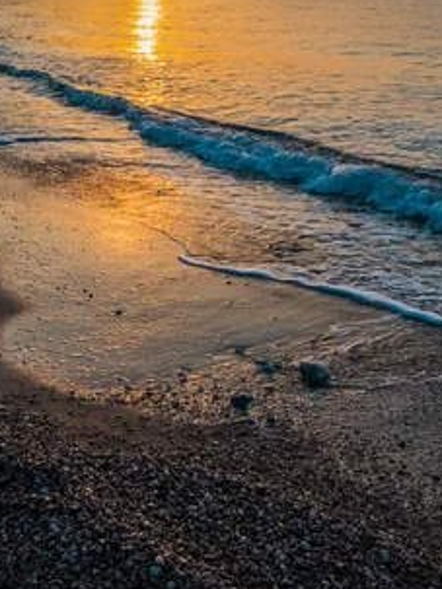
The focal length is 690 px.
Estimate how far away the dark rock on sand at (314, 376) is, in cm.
671.3
